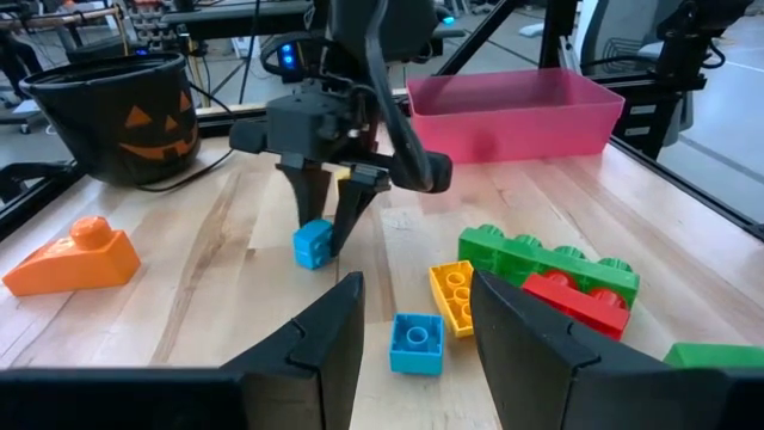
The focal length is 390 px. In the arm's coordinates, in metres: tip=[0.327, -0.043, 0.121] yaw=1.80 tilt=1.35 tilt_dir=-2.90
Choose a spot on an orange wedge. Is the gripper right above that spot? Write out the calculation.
Orange wedge: pixel (73, 258)
Spot straight below the gripper: below the image
Error right in the image ~ -0.272 m
Error up in the image ~ 0.163 m
Image right, in the arm's axes = (cos(yaw), sin(yaw)) = (cos(1.80), sin(1.80)) = (-0.227, 0.974)
Image up, in the arm's axes = (-sin(yaw), cos(yaw)) = (-0.974, -0.227)
Move = error right * image right + error up * image up = -0.272 * (-0.227, 0.974) + 0.163 * (-0.974, -0.227) = (-0.097, -0.302) m
New position = tip + move = (0.327, -0.043) + (-0.097, -0.302) = (0.230, -0.345) m
Length of the move = sqrt((-0.097)**2 + (-0.302)**2) = 0.317 m
Lined up (within 0.02 m)? 0.317 >= 0.02, so no
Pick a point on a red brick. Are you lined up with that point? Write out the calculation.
Red brick: pixel (577, 302)
Spot straight below the gripper: below the image
Error right in the image ~ 0.103 m
Error up in the image ~ 0.093 m
Image right, in the arm's axes = (cos(yaw), sin(yaw)) = (cos(1.80), sin(1.80)) = (-0.227, 0.974)
Image up, in the arm's axes = (-sin(yaw), cos(yaw)) = (-0.974, -0.227)
Move = error right * image right + error up * image up = 0.103 * (-0.227, 0.974) + 0.093 * (-0.974, -0.227) = (-0.114, 0.079) m
New position = tip + move = (0.327, -0.043) + (-0.114, 0.079) = (0.213, 0.036) m
Length of the move = sqrt((-0.114)**2 + 0.079**2) = 0.139 m
Lined up (within 0.02 m)? 0.139 >= 0.02, so no
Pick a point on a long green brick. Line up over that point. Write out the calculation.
Long green brick: pixel (548, 258)
Spot straight below the gripper: below the image
Error right in the image ~ 0.101 m
Error up in the image ~ 0.138 m
Image right, in the arm's axes = (cos(yaw), sin(yaw)) = (cos(1.80), sin(1.80)) = (-0.227, 0.974)
Image up, in the arm's axes = (-sin(yaw), cos(yaw)) = (-0.974, -0.227)
Move = error right * image right + error up * image up = 0.101 * (-0.227, 0.974) + 0.138 * (-0.974, -0.227) = (-0.157, 0.067) m
New position = tip + move = (0.327, -0.043) + (-0.157, 0.067) = (0.170, 0.024) m
Length of the move = sqrt((-0.157)**2 + 0.067**2) = 0.171 m
Lined up to begin with (within 0.02 m)? 0.171 >= 0.02, so no
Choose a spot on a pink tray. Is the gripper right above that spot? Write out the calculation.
Pink tray: pixel (515, 114)
Spot straight below the gripper: below the image
Error right in the image ~ 0.134 m
Error up in the image ~ 0.360 m
Image right, in the arm's axes = (cos(yaw), sin(yaw)) = (cos(1.80), sin(1.80)) = (-0.227, 0.974)
Image up, in the arm's axes = (-sin(yaw), cos(yaw)) = (-0.974, -0.227)
Move = error right * image right + error up * image up = 0.134 * (-0.227, 0.974) + 0.360 * (-0.974, -0.227) = (-0.381, 0.049) m
New position = tip + move = (0.327, -0.043) + (-0.381, 0.049) = (-0.054, 0.006) m
Length of the move = sqrt((-0.381)**2 + 0.049**2) = 0.384 m
Lined up (within 0.02 m)? 0.384 >= 0.02, so no
